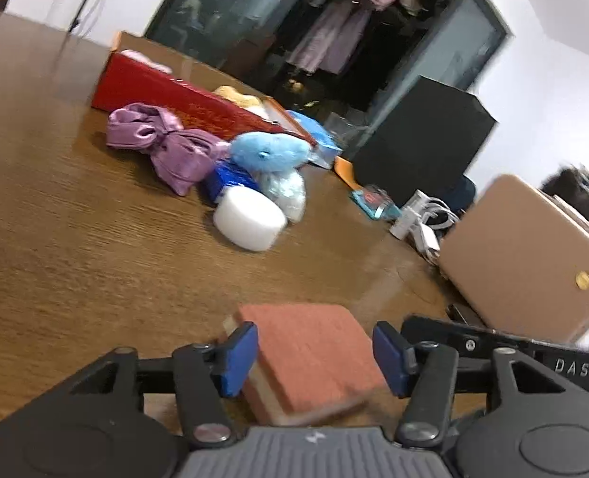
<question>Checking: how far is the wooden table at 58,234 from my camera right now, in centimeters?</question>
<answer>about 18.3 cm</answer>
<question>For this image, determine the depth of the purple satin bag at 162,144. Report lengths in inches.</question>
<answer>about 11.6 in</answer>
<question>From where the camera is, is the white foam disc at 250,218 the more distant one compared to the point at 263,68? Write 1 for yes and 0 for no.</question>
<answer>0</answer>
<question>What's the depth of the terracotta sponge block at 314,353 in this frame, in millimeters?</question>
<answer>about 183 mm</answer>
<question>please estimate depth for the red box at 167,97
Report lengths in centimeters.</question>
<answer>about 37.8 cm</answer>
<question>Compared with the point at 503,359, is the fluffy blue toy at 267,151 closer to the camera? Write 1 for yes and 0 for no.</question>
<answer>0</answer>
